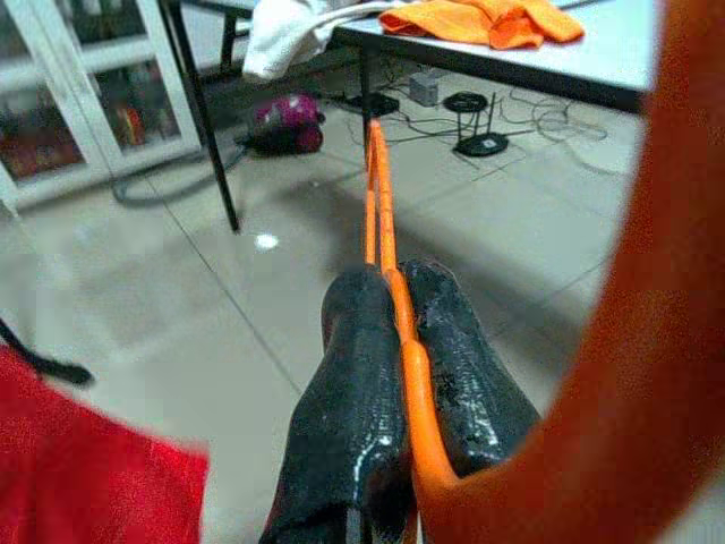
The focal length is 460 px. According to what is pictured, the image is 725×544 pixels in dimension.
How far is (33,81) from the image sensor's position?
4.114 ft

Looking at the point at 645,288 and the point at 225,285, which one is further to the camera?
the point at 225,285

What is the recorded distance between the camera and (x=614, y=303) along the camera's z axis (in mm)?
53

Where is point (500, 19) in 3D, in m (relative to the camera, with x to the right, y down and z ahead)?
(0.138, -0.249, 0.458)

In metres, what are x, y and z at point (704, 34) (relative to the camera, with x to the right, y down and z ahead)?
(0.039, -0.026, 0.052)

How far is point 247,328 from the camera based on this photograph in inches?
40.17

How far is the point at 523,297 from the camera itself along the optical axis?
1.024 meters

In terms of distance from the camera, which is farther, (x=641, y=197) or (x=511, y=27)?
(x=511, y=27)

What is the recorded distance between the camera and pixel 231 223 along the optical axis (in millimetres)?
1262

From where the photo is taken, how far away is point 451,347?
0.212 feet

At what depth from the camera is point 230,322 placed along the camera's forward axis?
1.037m

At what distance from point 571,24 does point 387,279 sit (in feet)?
1.532

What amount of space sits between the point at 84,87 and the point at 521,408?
62.76 inches

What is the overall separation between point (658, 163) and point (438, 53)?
486 millimetres

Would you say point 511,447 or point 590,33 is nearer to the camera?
point 511,447

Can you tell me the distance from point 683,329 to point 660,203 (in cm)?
1.4

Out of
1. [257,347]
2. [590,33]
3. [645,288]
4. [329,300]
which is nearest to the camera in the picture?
[645,288]

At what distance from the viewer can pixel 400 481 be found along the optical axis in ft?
0.195

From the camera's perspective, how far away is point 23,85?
1250mm

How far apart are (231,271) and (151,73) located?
721 millimetres

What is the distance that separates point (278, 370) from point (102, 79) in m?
1.040

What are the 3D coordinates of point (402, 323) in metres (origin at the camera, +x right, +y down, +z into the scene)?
(0.006, 0.009, 0.073)

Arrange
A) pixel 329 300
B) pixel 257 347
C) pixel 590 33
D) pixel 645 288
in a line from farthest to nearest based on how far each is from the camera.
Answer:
pixel 257 347 → pixel 590 33 → pixel 329 300 → pixel 645 288
